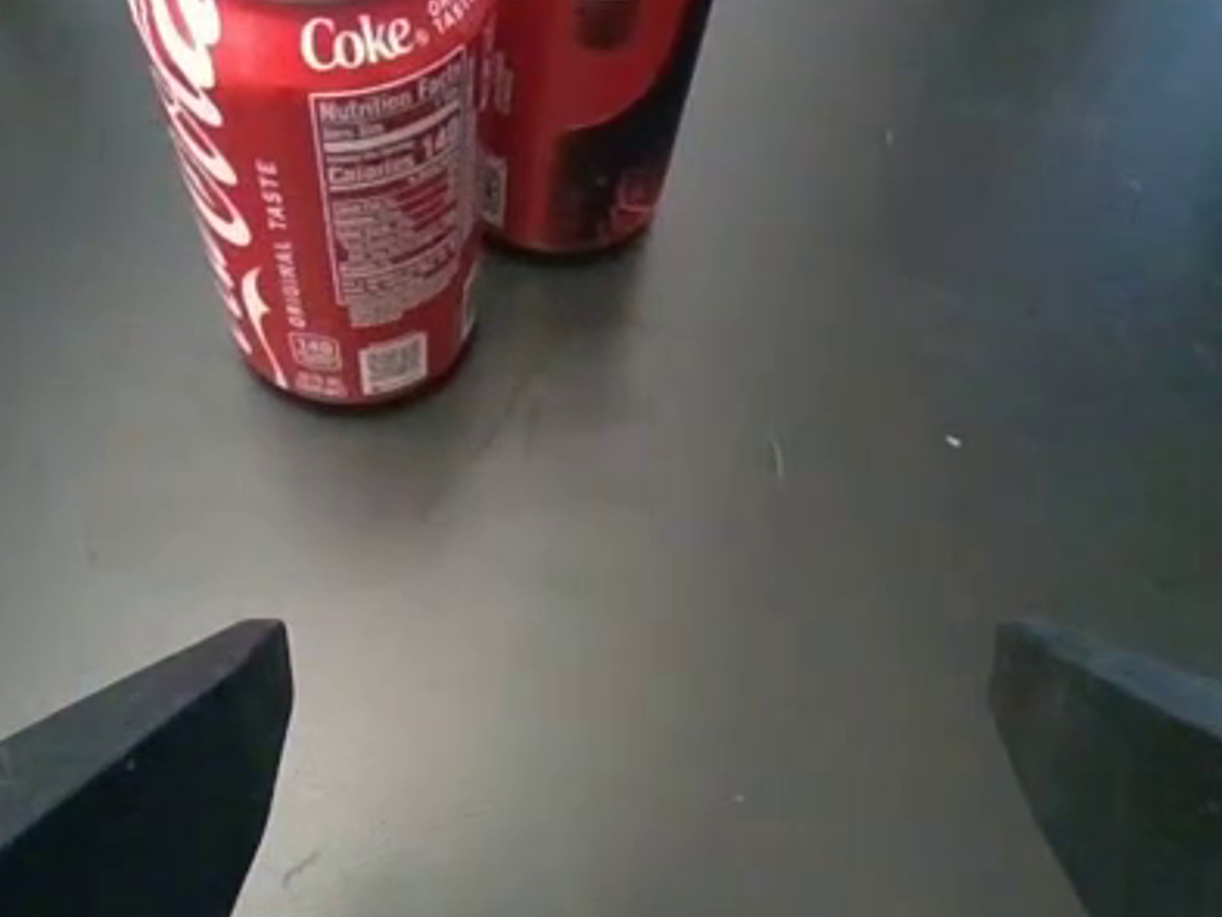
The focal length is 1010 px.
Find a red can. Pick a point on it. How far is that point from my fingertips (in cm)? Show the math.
Where the fingertips would meet: at (649, 672), depth ≈ 11.0 cm
Red can: at (315, 23), depth ≈ 16.1 cm
Ahead = object depth − fingertip depth = 16.1 − 11.0 = 5.1 cm
Right of the fingertips ≈ -4.9 cm
Down from the fingertips ≈ -9.5 cm
Straight-line distance = √(ahead² + right² + down²) = √(5.1² + (-4.9)² + (-9.5)²) = 11.8 cm
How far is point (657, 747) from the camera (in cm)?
23.0
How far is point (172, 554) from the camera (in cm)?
23.8
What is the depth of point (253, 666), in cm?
10.1
